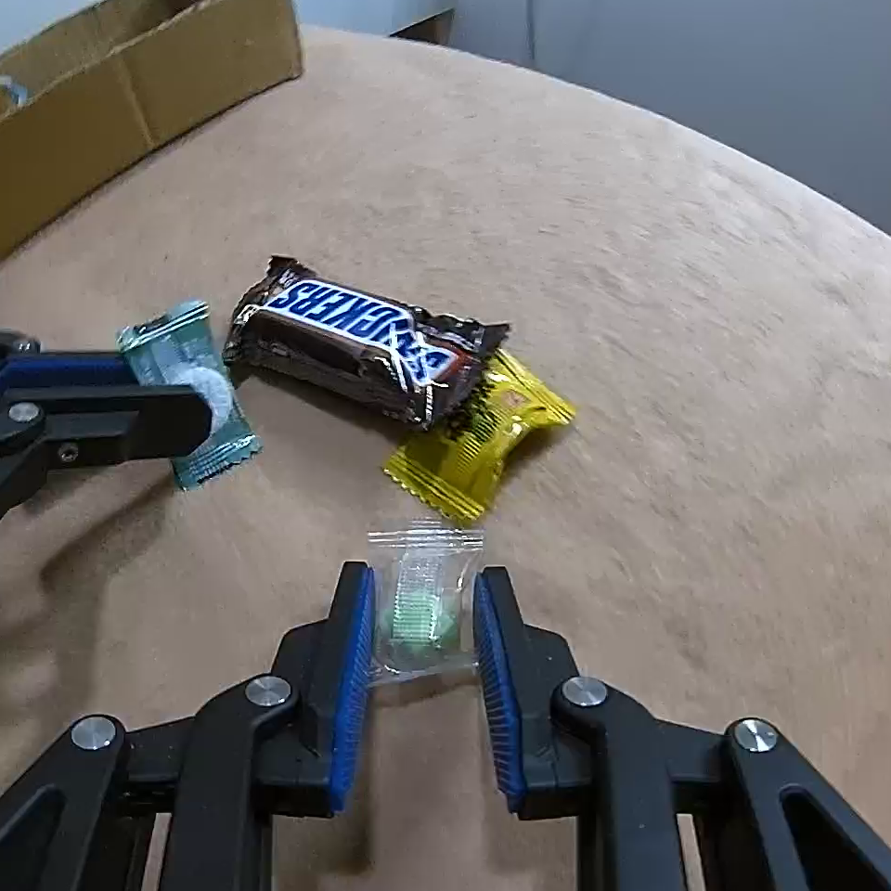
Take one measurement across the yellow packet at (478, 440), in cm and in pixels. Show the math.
Physical size ≈ 4.4 cm
Edge pixels: (421, 501), (538, 378)
Apparent size = √((538 − 421)² + (501 − 378)²) = 170 px
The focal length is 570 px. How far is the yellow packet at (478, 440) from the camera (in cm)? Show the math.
Distance from the camera = focal length × physical size ÷ apparent size = 570 × 4.4 ÷ 170 = 14.8 cm
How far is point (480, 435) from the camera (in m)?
0.137
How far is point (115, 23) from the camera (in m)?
0.281
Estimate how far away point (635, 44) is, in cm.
52.3
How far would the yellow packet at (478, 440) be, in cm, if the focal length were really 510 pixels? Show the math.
Distance from the camera = focal length × physical size ÷ apparent size = 510 × 4.4 ÷ 170 = 13.2 cm
